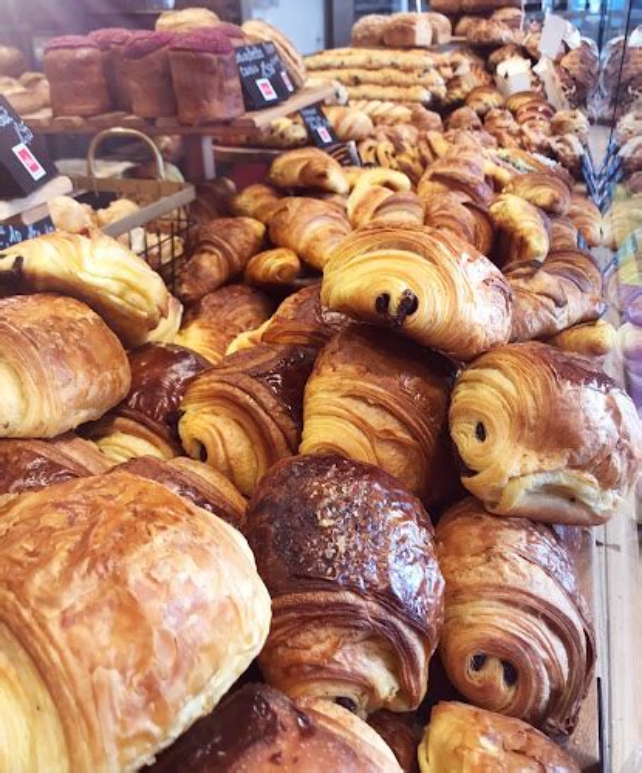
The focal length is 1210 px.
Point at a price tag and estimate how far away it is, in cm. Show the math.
Pixel: (260, 76)
Edges: (251, 45), (266, 105)
Size in pixels = √((266 - 251)² + (105 - 45)²) = 62 px
Real size ≈ 7.9 cm
Depth = focal length × real size / size in pixels = 1210 × 7.9 / 62 = 154.2 cm
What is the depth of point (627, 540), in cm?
113.6
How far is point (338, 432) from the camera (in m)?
1.015
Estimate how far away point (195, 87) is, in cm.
143.8
